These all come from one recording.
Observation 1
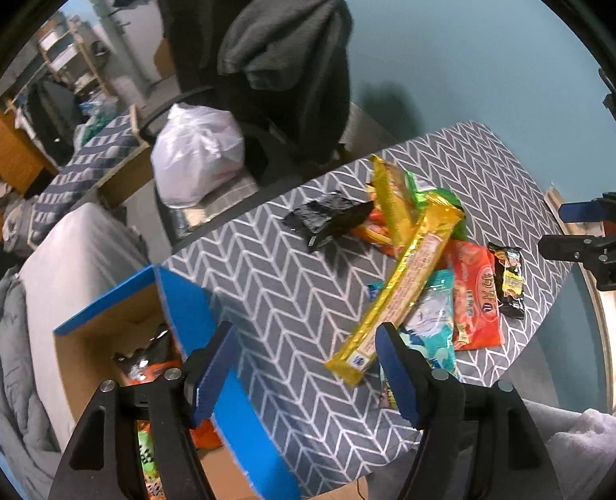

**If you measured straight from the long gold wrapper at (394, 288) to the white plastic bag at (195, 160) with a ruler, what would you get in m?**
0.492

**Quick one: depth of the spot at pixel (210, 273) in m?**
0.306

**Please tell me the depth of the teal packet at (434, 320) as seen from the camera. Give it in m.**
0.212

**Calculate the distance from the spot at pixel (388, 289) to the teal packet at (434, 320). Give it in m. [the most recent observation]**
0.059

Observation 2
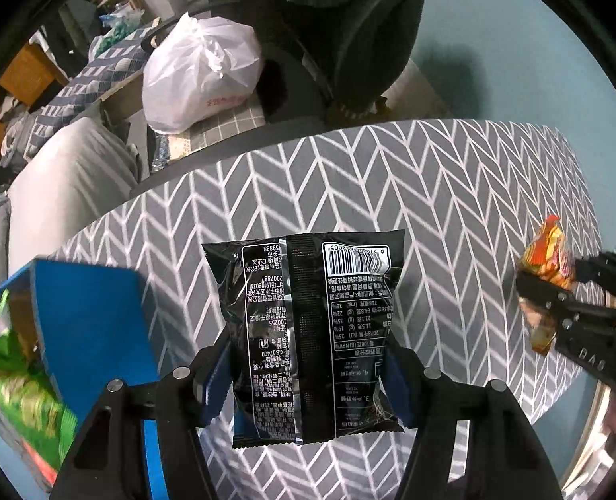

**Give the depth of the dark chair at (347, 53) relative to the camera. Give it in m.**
0.289

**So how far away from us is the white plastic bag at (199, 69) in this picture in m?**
0.306

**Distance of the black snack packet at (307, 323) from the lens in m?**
0.093

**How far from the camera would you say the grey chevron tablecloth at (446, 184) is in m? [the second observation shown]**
0.189

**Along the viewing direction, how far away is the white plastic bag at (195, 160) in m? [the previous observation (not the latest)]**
0.487

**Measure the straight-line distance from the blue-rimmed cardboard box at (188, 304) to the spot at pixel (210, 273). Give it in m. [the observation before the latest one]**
0.083

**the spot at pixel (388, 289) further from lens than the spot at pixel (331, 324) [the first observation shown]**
Nope

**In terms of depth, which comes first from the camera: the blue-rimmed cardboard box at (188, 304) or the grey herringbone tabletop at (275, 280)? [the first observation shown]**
blue-rimmed cardboard box

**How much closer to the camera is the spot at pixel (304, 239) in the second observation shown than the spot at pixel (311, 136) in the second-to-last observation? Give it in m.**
0.324

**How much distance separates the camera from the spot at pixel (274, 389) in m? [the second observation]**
0.087

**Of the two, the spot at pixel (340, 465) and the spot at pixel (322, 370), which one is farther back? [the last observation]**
spot at pixel (340, 465)

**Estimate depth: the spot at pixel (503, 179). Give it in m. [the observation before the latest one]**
0.343

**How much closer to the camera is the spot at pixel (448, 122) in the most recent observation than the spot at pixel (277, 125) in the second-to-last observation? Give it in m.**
0.419

